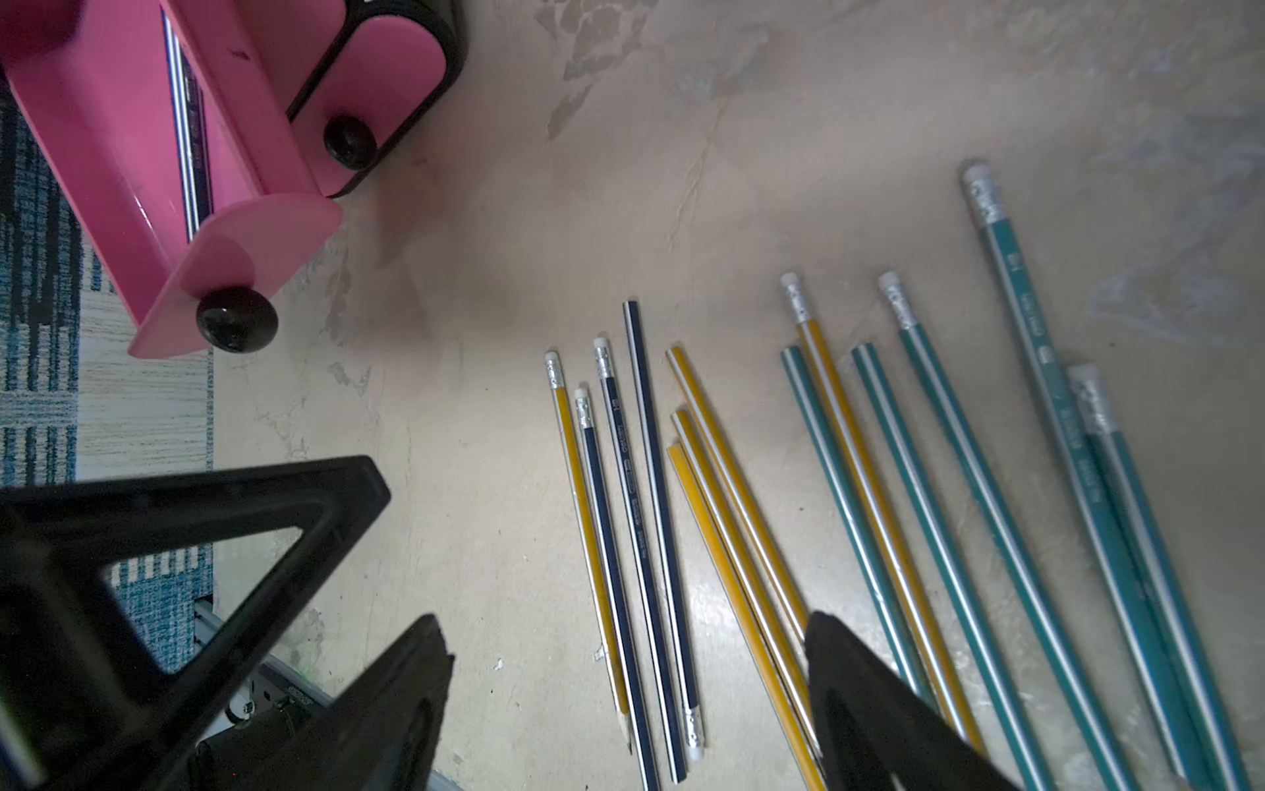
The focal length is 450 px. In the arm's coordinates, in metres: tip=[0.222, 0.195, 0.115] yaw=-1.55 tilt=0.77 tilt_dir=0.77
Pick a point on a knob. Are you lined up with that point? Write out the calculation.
Knob: at (234, 311)
Going straight down, the gripper lands at: (761, 547)
Gap right in the picture: about -0.214 m
Gap up in the picture: about 0.093 m
Picture right, in the arm's axes = (cos(yaw), sin(yaw)) = (cos(-1.55), sin(-1.55)) = (0.021, -1.000)
Picture up, in the arm's axes = (-sin(yaw), cos(yaw)) = (1.000, 0.021)
Move = gap right * picture right + gap up * picture up = -0.214 * (0.021, -1.000) + 0.093 * (1.000, 0.021) = (0.089, 0.216) m
Goal = tip + move = (0.222, 0.195) + (0.089, 0.216) = (0.311, 0.411) m
Distance to move = sqrt(0.089^2 + 0.216^2) = 0.234 m
Lined up (within 0.02 m)? 0.234 >= 0.02, so no
